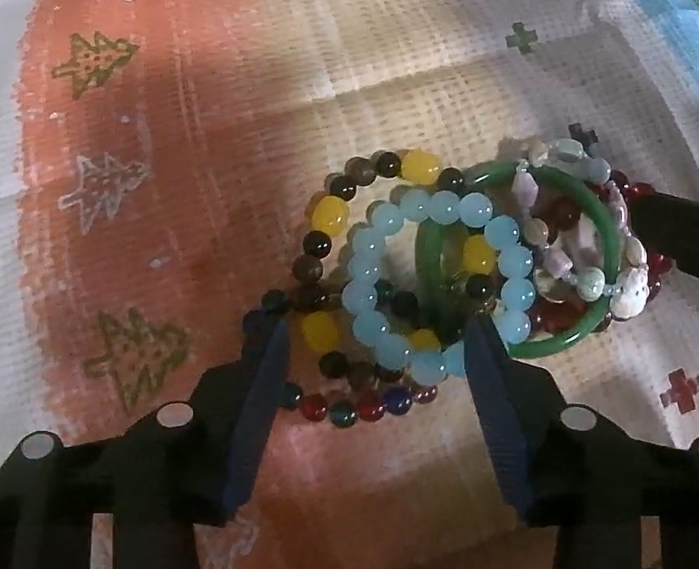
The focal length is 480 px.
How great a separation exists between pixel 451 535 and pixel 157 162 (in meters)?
0.177

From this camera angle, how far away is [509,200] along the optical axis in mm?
171

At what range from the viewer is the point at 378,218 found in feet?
0.553

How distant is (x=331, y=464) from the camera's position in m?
0.155

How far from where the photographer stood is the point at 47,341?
15.7 centimetres

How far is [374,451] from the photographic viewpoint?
0.514 ft

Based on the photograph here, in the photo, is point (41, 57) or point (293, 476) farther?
point (41, 57)

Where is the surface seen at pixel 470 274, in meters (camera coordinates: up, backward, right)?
(0.003, -0.161, 0.041)

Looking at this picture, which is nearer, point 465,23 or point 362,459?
point 362,459

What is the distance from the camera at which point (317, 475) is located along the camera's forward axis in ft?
0.505

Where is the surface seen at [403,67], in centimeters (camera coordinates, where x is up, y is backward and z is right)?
(8.9, -18.2, 2.2)

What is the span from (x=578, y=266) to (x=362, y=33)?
13.3 centimetres

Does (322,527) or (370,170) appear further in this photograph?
(370,170)

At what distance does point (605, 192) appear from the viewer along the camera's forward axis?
0.164 m

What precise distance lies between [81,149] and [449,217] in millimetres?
151

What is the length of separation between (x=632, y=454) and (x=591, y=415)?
0.012 meters

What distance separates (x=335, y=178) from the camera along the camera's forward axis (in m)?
0.170

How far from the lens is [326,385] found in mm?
159

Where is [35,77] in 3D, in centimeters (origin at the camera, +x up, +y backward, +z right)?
(9.1, -17.7, -15.3)

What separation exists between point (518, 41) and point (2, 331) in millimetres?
254

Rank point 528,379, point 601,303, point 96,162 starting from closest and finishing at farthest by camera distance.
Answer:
point 528,379
point 601,303
point 96,162

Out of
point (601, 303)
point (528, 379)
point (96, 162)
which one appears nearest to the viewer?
point (528, 379)

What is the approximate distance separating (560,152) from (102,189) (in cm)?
18.3
